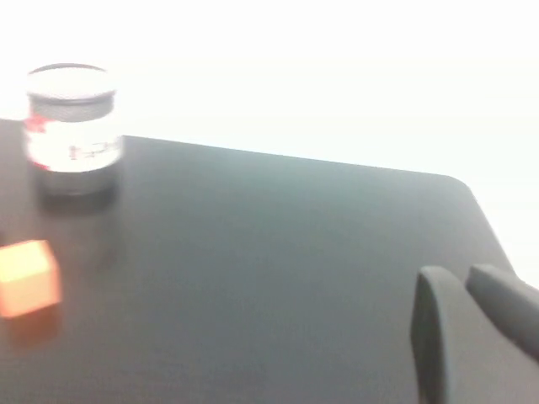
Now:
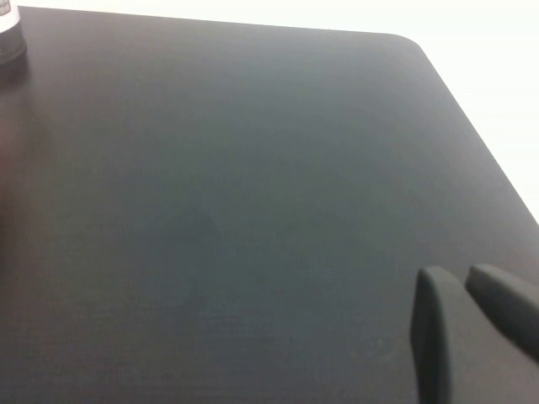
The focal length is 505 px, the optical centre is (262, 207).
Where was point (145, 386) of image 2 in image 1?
out of view
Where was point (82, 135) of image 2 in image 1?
[128, 301]
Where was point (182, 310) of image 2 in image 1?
out of view
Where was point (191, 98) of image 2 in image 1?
[226, 260]
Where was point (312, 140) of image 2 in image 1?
[335, 307]
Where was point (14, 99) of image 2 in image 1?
[72, 263]
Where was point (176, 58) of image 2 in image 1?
[214, 219]
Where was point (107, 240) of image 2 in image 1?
out of view
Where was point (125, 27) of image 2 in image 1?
[171, 188]
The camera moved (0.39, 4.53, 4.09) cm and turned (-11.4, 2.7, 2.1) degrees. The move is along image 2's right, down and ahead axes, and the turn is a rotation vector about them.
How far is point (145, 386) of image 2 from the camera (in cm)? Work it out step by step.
Same point in image 1: out of view, so can't triangulate
Depth by eye ~ 21.4 cm
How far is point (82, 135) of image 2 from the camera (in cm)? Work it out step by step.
Same point in image 1: (128, 301)
Lens distortion: small
Without the rotation = (128, 301) rotated by (11.4, -2.7, -2.1) degrees = (106, 205)
Parallax in y = 205 - 135 = 70 px
Pixels from centre = 205 - 207 = -2 px
Depth = (focal length * move down - pixels from centre * move ahead) / parallax = (505 * 4.53 - (-2) * 4.09) / 70 = (2287.65 - (-8.18)) / 70 = 2295.83 / 70 = 32.8 cm
